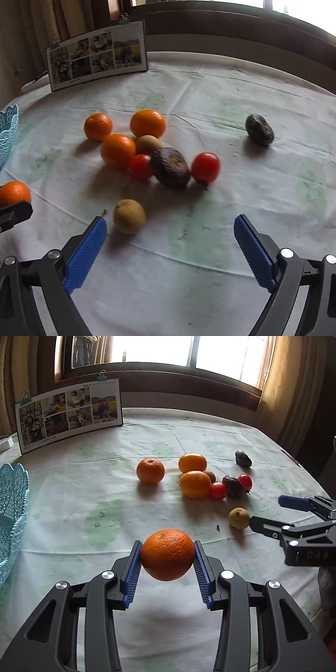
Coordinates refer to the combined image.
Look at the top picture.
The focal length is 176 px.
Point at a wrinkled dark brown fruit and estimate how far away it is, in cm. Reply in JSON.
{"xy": [171, 168], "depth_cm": 14.6}
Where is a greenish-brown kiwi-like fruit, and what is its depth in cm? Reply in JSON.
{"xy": [147, 143], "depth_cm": 17.9}
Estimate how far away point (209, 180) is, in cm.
15.4
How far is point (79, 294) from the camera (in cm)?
10.2
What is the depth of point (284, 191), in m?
0.15
